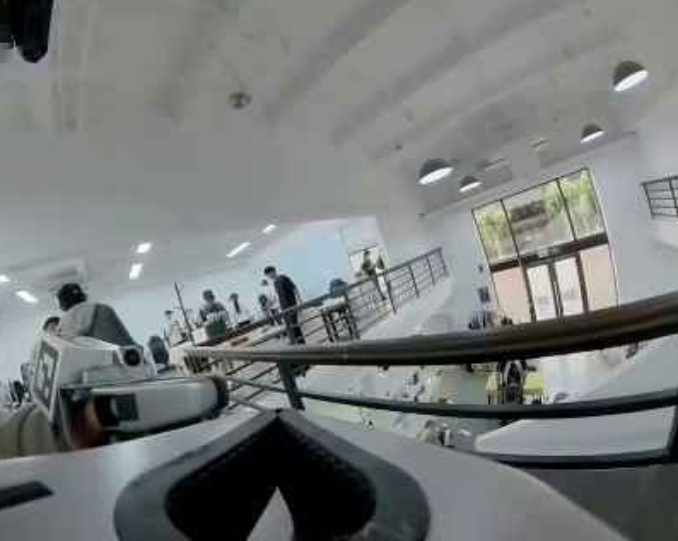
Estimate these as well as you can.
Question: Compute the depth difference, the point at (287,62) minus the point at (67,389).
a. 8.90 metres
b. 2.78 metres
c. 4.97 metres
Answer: b.

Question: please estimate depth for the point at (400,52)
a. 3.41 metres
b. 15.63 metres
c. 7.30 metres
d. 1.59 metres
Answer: a.

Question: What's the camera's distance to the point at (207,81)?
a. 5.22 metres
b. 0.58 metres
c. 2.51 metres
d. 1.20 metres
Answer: c.

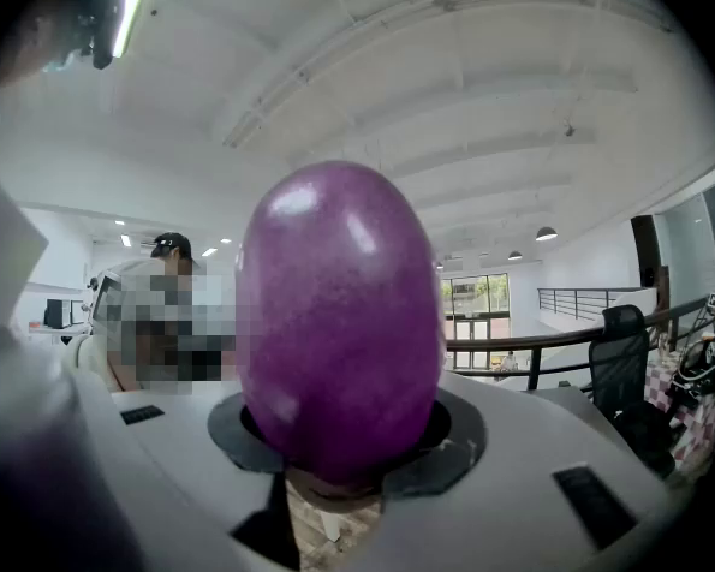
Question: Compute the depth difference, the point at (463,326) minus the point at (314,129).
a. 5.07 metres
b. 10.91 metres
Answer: a.

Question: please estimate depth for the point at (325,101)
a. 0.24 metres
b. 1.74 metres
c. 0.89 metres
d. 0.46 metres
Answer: b.

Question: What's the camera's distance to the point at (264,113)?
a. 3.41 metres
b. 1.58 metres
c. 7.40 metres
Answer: b.

